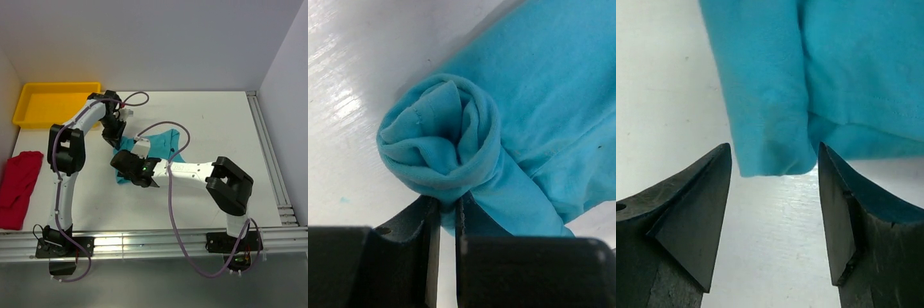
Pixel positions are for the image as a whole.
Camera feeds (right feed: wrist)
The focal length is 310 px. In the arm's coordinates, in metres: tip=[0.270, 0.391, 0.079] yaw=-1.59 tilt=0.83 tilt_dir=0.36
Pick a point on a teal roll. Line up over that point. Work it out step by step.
Teal roll: pixel (762, 85)
Where the gripper would land: (801, 138)
Offset right in the picture ≈ -0.021 m
Offset up in the picture ≈ 0.032 m
Picture right, in the arm's axes = (cos(yaw), sin(yaw)) = (cos(-1.59), sin(-1.59)) = (-0.019, -1.000)
Picture up, in the arm's axes = (-sin(yaw), cos(yaw)) = (1.000, -0.019)
Move = offset right · picture right + offset up · picture up = -0.021 · (-0.019, -1.000) + 0.032 · (1.000, -0.019) = (0.032, 0.020) m
Goal = tip + move = (0.270, 0.391) + (0.032, 0.020) = (0.302, 0.411) m
Length of the move = √(0.032² + 0.020²) = 0.038 m
Lined up to begin with (within 0.02 m)? 0.038 ≥ 0.02, so no
